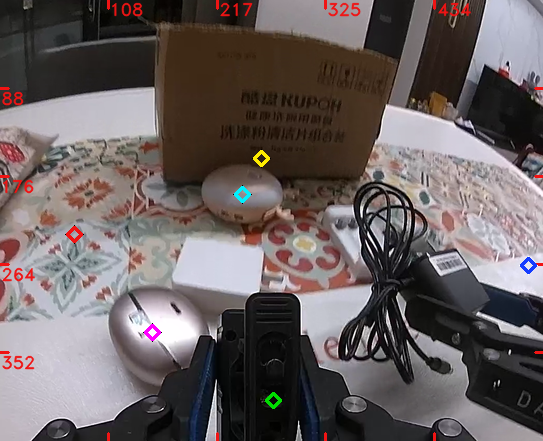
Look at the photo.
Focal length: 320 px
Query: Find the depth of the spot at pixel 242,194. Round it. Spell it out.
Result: twenty-six centimetres
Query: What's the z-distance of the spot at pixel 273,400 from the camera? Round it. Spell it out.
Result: eight centimetres
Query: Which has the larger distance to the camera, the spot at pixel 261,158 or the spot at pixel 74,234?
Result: the spot at pixel 261,158
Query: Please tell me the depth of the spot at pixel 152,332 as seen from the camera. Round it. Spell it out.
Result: fourteen centimetres
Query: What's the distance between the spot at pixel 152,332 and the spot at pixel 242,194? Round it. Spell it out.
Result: fourteen centimetres
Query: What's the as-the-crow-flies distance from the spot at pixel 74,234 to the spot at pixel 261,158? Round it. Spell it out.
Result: nineteen centimetres
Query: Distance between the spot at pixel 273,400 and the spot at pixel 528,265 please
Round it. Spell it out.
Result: forty-one centimetres
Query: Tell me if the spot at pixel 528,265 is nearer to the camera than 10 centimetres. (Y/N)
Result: N
